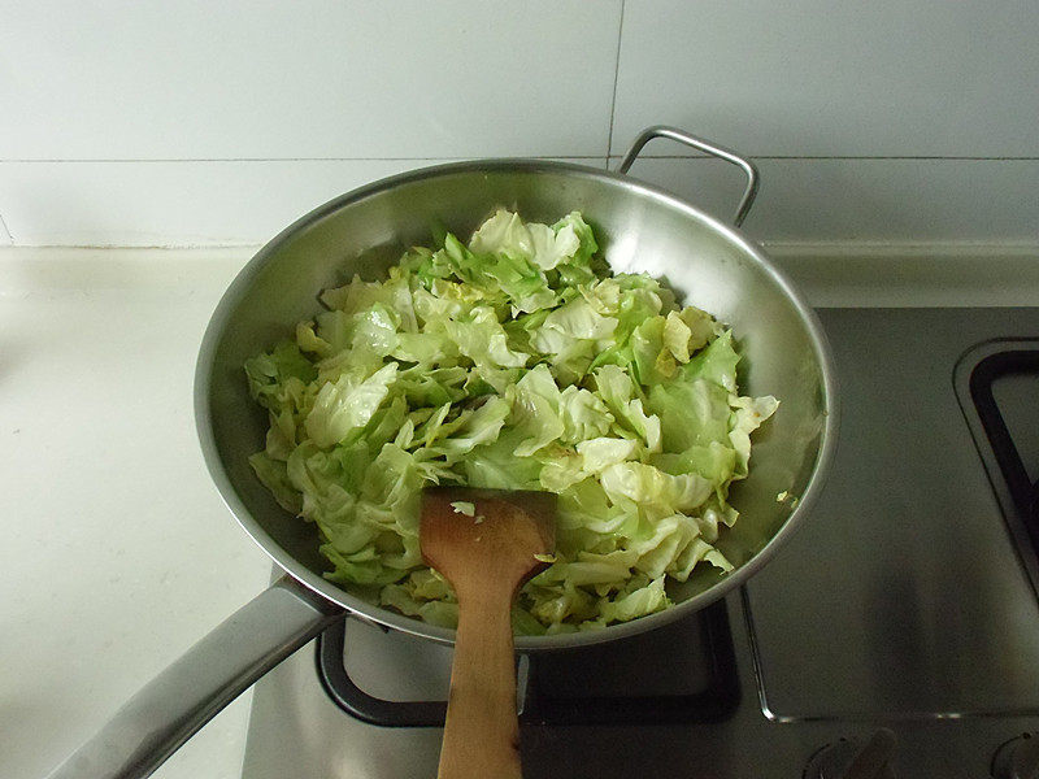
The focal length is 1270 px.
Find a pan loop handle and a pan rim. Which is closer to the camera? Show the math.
Pan loop handle: at (705, 149), depth ≈ 75.5 cm
Pan rim: at (521, 640), depth ≈ 61.2 cm
Compare the depths: 61.2 < 75.5
Answer: pan rim
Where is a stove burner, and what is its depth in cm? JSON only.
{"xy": [574, 679], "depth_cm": 68.5}
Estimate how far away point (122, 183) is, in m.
0.846
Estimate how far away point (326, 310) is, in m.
0.802
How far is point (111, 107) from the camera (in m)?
0.794
